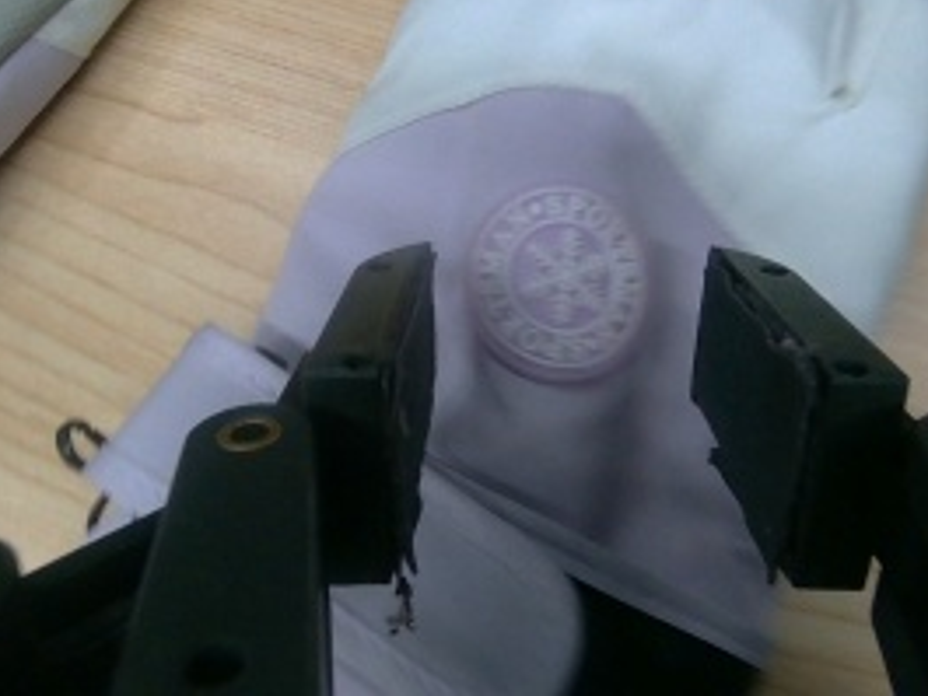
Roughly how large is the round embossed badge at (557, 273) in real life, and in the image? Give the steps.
Physical span ≈ 2.5 cm
Opposite edges: (549, 190), (568, 378)
Span in the image = √((568 − 549)² + (378 − 190)²) = 189 px
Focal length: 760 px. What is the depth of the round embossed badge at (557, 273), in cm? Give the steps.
Depth = focal length × physical span ÷ span in the image = 760 × 2.5 ÷ 189 = 10.1 cm
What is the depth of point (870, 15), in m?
0.128
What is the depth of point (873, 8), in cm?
12.8
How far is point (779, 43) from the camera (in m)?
0.121
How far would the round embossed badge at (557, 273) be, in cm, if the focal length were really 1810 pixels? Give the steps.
Depth = focal length × physical span ÷ span in the image = 1810 × 2.5 ÷ 189 = 23.9 cm
